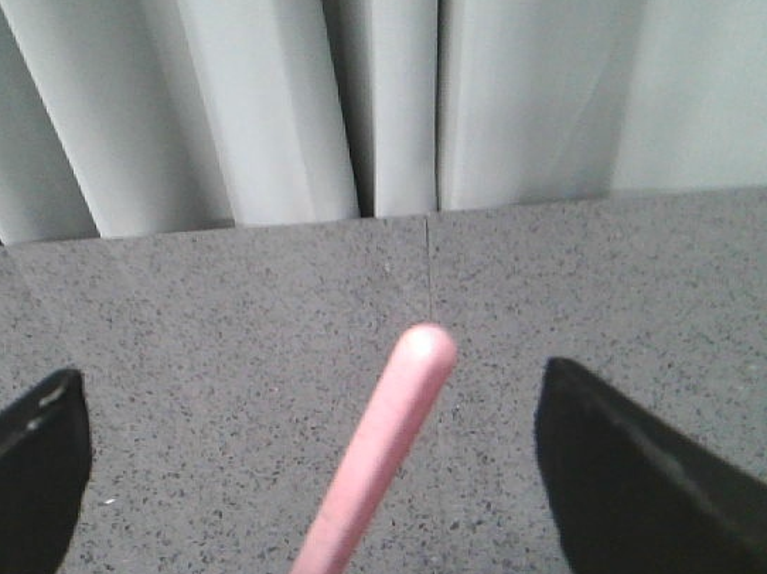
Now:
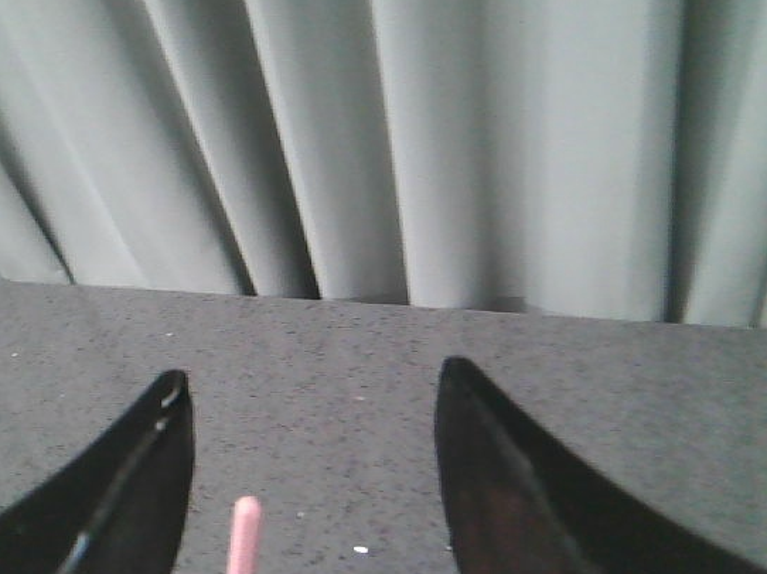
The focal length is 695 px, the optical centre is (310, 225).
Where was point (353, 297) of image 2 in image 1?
[35, 240]
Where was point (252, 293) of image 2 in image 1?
out of view
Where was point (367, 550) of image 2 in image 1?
out of view
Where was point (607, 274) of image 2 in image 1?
[287, 178]
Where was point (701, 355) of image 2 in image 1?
[378, 249]
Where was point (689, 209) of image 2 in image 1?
[357, 99]
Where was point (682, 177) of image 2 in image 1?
[345, 63]
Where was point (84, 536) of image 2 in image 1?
on the gripper
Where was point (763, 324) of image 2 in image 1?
[438, 211]
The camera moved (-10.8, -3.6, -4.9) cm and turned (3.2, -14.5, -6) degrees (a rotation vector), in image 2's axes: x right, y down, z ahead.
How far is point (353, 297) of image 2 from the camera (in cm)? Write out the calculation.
Match in image 1: (35, 240)
Lens distortion: small
With the camera's turn undone = (35, 240) rotated by (-3.2, 14.5, 6) degrees = (221, 259)
Parallax in x = 221 − 353 = -132 px
Pixels from centre = 221 − 310 = -89 px
Depth = (focal length × move right − pixels from centre × move ahead) ÷ parallax = (695 × (-10.8) − (-89) × (-4.9)) ÷ (-132) = (-7506 − 436.1) ÷ (-132) = -7942.1 ÷ (-132) = 60.2 cm
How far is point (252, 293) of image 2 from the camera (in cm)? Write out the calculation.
Match in image 1: out of view, so can't triangulate
Estimated depth ≈ 65.7 cm
